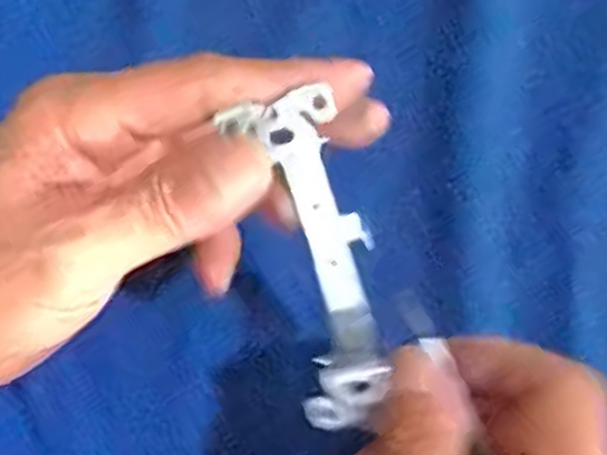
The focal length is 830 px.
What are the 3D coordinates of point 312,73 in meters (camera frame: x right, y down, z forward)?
(0.003, -0.042, 0.225)

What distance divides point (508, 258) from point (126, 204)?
0.155 metres

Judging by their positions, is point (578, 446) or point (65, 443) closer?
point (578, 446)

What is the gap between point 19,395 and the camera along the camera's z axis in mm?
301

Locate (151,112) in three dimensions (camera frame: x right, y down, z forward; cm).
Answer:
(-4.2, -3.2, 22.7)

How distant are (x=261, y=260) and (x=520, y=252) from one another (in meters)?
0.097

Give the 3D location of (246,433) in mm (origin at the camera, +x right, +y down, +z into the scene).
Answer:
(-21, 75, 305)

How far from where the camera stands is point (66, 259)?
0.701 feet

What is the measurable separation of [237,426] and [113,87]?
0.139 metres

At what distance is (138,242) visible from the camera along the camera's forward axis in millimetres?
219

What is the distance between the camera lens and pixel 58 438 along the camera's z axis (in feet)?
1.000

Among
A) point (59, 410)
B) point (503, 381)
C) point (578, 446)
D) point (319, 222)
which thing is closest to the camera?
point (578, 446)

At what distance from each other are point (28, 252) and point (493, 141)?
0.628 ft

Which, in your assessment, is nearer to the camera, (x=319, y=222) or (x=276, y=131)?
(x=276, y=131)

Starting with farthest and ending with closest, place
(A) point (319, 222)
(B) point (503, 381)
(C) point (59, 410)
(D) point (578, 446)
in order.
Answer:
(C) point (59, 410) > (A) point (319, 222) > (B) point (503, 381) > (D) point (578, 446)

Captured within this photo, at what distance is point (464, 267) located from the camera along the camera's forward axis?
31.0 centimetres

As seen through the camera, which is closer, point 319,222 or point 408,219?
point 319,222

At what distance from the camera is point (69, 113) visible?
8.89 inches

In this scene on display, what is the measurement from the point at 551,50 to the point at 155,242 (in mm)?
202

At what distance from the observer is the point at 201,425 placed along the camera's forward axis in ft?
1.004

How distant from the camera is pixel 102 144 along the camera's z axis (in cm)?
23.0

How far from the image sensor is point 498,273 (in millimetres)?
309

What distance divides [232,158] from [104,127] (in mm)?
39
